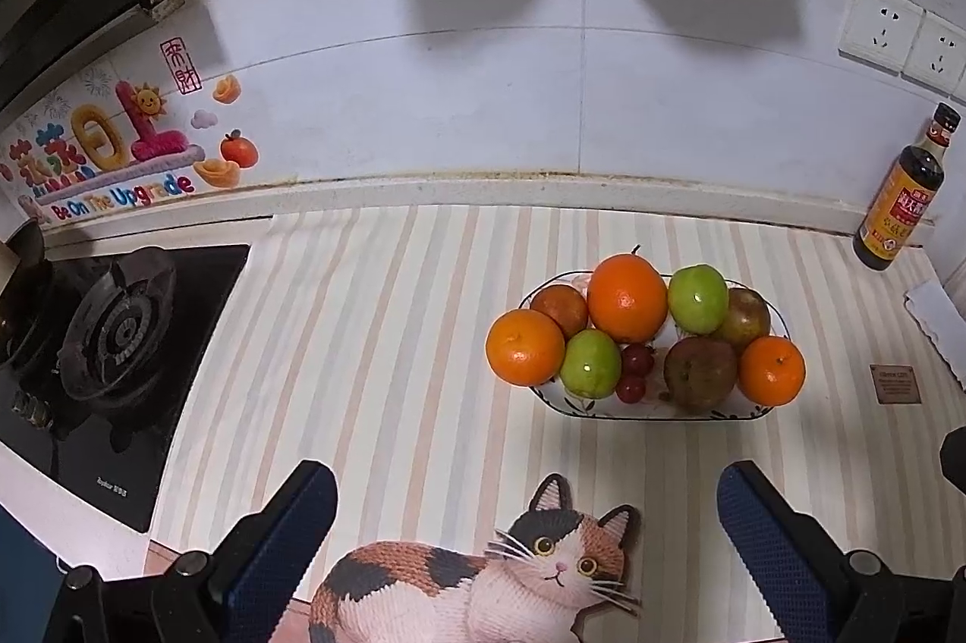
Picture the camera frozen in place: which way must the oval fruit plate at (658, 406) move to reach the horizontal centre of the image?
Left.
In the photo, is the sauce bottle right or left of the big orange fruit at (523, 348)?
Right.
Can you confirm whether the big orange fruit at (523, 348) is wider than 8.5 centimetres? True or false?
False.
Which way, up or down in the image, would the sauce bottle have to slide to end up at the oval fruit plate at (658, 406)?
Down.
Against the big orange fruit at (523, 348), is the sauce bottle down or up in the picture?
Up.
